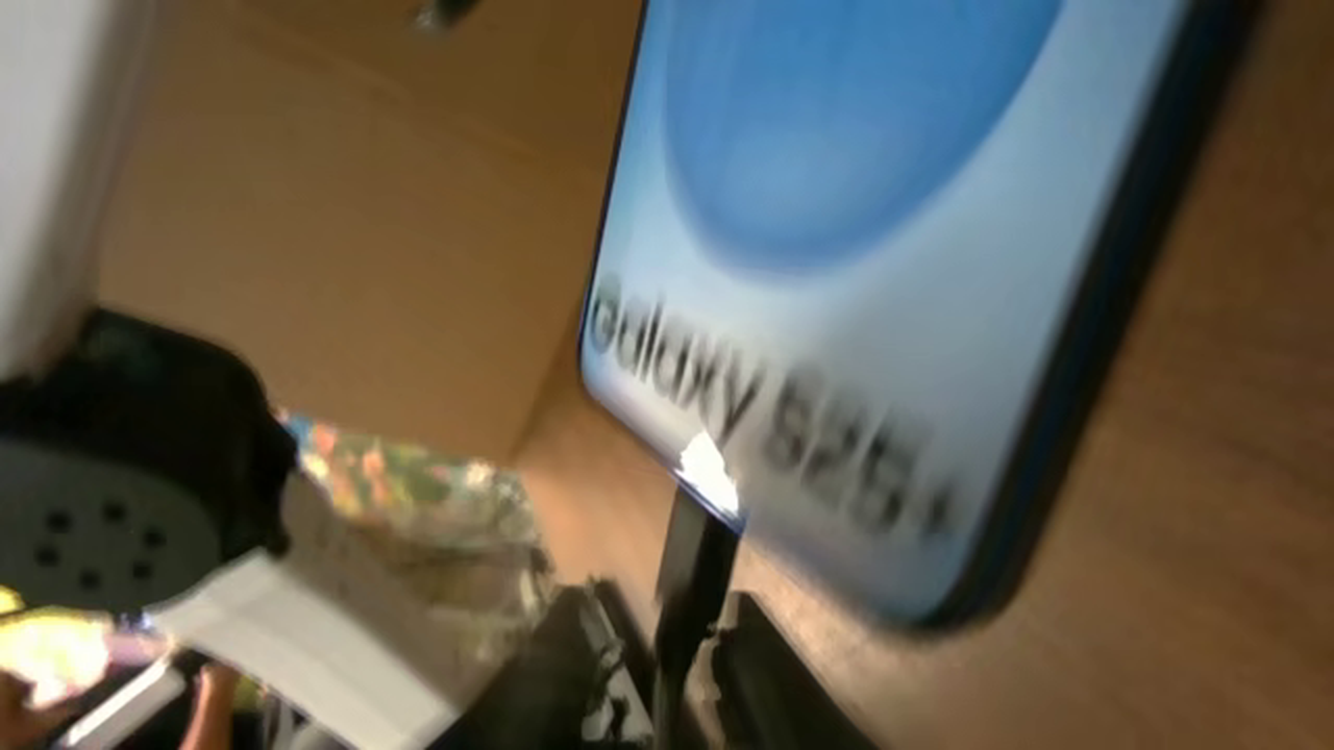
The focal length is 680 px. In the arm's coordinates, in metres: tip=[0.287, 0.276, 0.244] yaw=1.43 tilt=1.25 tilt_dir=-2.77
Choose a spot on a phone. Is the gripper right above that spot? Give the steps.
Phone: at (901, 167)
Going straight down, the gripper lands at: (1314, 720)
Error right in the image ≈ 0.059 m, after correcting for the viewing angle (in raw pixels, the point is left of the landing spot)
Error up in the image ≈ 0.029 m
Image right, in the arm's axes = (cos(yaw), sin(yaw)) = (cos(1.43), sin(1.43)) = (0.140, 0.990)
Image up, in the arm's axes = (-sin(yaw), cos(yaw)) = (-0.990, 0.140)
Move = error right × image right + error up × image up = 0.059 × (0.140, 0.990) + 0.029 × (-0.990, 0.140) = (-0.020, 0.062) m
Target = tip + move = (0.287, 0.276) + (-0.020, 0.062) = (0.267, 0.338) m
Length of the move = √((-0.020)² + 0.062²) = 0.065 m
Lined up (within 0.02 m)? 0.065 ≥ 0.02, so no
